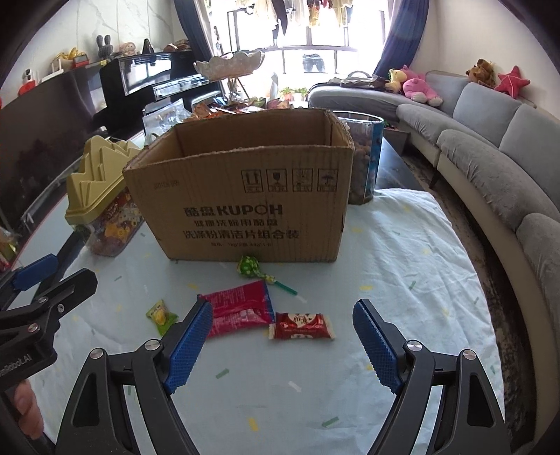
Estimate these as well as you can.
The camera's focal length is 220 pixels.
1. the spot at 130,188 vs the spot at 210,121, which is further away
Farther: the spot at 210,121
2. Where along the depth axis is the spot at 325,273, counting from the camera? Roughly is fine.
Close to 25 cm.
3. What distance separates the spot at 281,170 from the camera? Roughly is fine.
Around 17 cm.
4. For the spot at 217,393 and the spot at 417,279, whose distance to the camera is larger?
The spot at 417,279 is further away.
5. Quick one: depth of the spot at 443,327? Roughly is fine.
Its depth is about 18 cm.
6. What's the spatial distance between the spot at 281,170 and the spot at 130,188? Roughly is fine.
Just about 17 cm.
